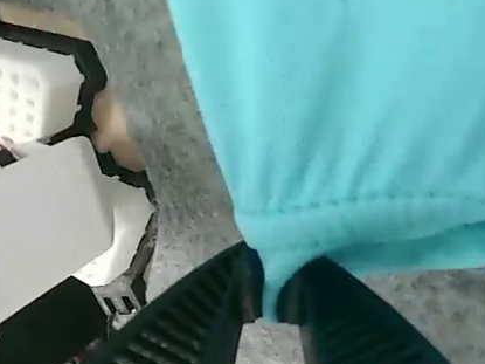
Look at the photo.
### How far from the camera would you say the spot at pixel (x=315, y=207) is, in centimeters?
12.2 cm

### Okay, the spot at pixel (x=310, y=143) versus the spot at pixel (x=24, y=86): which one's closer to the camera?
the spot at pixel (x=310, y=143)

### How far apart are the spot at pixel (x=100, y=156) and the spot at pixel (x=73, y=199) in real space, point to point, in centimeters?
2.4 cm

